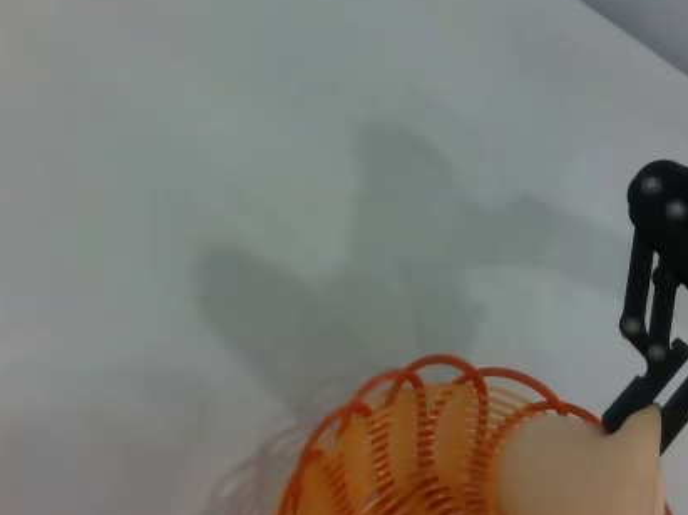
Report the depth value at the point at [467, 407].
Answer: 37.0 cm
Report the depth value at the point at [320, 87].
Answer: 55.4 cm
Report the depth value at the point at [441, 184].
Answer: 54.2 cm
